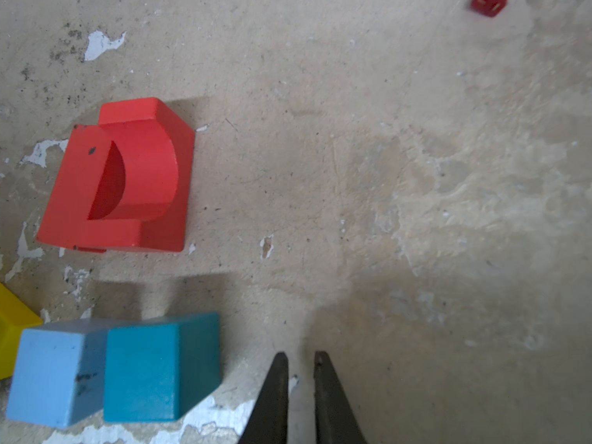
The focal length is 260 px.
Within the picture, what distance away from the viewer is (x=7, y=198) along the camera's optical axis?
0.529ft

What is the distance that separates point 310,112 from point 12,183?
0.187 metres

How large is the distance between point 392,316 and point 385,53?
0.114m

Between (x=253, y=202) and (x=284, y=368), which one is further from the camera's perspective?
(x=253, y=202)

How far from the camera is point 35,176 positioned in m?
0.160

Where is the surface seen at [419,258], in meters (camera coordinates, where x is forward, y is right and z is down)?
(0.106, 0.050, 0.014)

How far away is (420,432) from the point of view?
0.096 m

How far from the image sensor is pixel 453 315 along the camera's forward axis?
3.94 inches

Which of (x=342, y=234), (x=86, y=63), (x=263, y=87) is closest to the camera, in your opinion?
(x=342, y=234)

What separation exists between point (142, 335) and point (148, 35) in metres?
0.164

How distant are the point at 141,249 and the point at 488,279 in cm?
14.0

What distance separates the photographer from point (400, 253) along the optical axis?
0.108 m

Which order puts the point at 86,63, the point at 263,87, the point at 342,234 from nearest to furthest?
the point at 342,234
the point at 263,87
the point at 86,63

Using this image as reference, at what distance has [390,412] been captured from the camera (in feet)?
0.325

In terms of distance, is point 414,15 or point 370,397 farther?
point 414,15

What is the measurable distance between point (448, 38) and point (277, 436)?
0.160m

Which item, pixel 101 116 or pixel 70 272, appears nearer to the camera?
pixel 101 116

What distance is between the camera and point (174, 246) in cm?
12.2

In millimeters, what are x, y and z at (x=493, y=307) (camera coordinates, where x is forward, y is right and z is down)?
(98, 74, 30)

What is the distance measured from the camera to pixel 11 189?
0.162 meters

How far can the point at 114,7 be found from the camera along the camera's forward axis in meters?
0.172

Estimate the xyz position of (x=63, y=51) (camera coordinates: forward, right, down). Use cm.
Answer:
(17.5, -15.5, -10.7)
